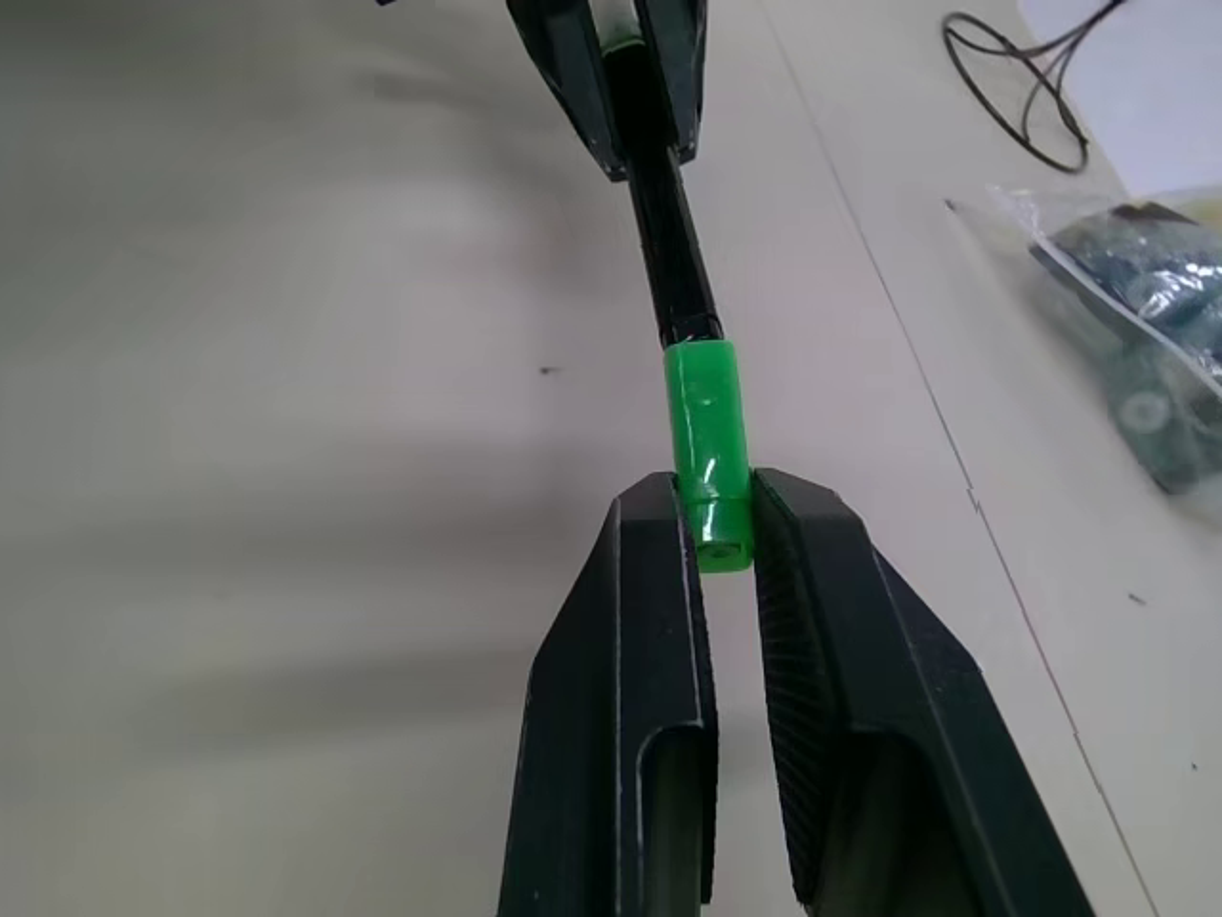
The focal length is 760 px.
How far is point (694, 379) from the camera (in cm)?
10.7
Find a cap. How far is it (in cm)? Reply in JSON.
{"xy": [705, 453], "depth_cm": 10.2}
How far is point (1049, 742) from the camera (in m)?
0.269
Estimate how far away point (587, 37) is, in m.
0.147
